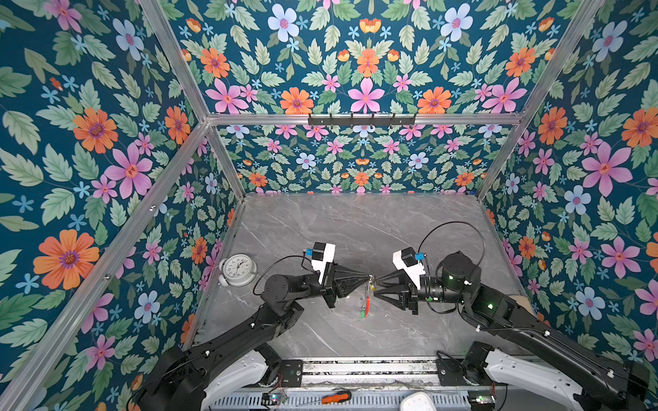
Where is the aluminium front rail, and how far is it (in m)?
(403, 373), 0.763 m
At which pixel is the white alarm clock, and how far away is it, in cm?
(235, 270), 92.7 cm
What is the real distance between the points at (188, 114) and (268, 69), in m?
0.33
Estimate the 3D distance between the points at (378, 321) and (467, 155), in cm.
79.4
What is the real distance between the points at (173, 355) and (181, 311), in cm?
50.8
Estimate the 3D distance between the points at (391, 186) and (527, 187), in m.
0.55
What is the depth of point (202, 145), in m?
0.97
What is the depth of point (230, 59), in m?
0.80
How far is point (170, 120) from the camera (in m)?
0.79
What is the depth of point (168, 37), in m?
0.73
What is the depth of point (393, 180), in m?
1.21
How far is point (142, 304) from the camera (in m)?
0.69
